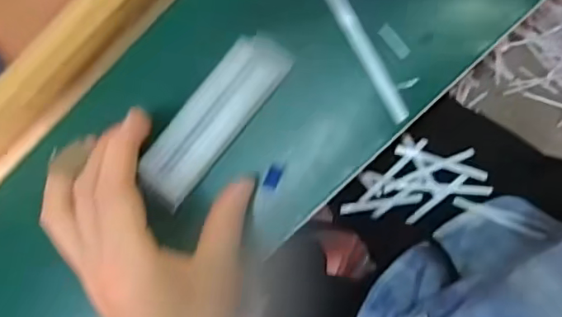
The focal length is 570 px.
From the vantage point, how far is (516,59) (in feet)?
3.162

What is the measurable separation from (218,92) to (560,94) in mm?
848

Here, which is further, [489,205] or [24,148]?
[489,205]

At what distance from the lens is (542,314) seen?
261mm

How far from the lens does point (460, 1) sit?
0.287 meters

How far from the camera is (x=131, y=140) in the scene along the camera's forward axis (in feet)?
0.904

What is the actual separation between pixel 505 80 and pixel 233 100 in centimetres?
80.9

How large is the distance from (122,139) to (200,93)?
0.045m

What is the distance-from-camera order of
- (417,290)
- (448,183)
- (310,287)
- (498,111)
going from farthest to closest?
(498,111)
(310,287)
(448,183)
(417,290)

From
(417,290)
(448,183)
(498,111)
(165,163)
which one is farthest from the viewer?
(498,111)

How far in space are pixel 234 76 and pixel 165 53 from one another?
0.188ft

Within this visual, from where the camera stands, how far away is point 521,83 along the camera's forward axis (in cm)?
96.7

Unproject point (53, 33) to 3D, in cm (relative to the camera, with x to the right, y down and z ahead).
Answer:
(-10.5, -5.8, 27.4)

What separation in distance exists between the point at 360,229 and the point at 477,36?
23.7 centimetres

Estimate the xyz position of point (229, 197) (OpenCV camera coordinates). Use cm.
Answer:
(-2.6, 2.0, 29.6)

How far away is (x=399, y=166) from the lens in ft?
1.542

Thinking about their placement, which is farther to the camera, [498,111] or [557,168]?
[498,111]

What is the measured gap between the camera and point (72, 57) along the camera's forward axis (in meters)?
0.278

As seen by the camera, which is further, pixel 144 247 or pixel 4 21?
pixel 4 21

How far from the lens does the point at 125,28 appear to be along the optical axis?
293 mm

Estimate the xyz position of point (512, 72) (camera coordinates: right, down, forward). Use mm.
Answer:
(411, -153, 970)

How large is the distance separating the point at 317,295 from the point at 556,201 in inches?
9.62

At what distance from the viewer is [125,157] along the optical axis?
27.3 centimetres
